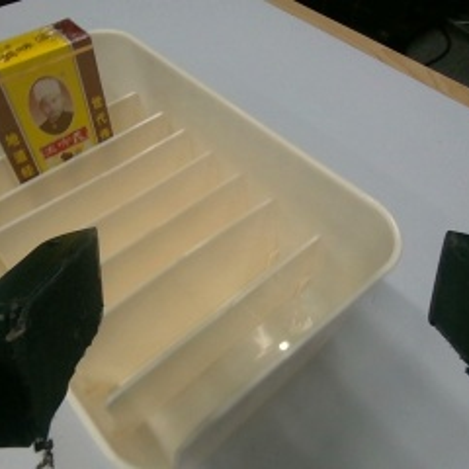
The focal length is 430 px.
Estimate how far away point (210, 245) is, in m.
0.207
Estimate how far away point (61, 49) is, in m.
0.196
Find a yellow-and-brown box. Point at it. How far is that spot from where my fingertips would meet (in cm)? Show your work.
Where the fingertips would meet: at (257, 259), depth ≈ 11.2 cm
Yellow-and-brown box: at (34, 77), depth ≈ 19.5 cm
Forward = object depth − fingertip depth = 19.5 − 11.2 = 8.3 cm
Right of the fingertips ≈ -9.6 cm
Down from the fingertips ≈ -7.9 cm
Total distance = √(forward² + right² + down²) = √(8.3² + (-9.6)² + (-7.9)²) = 14.9 cm
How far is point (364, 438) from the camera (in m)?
0.211
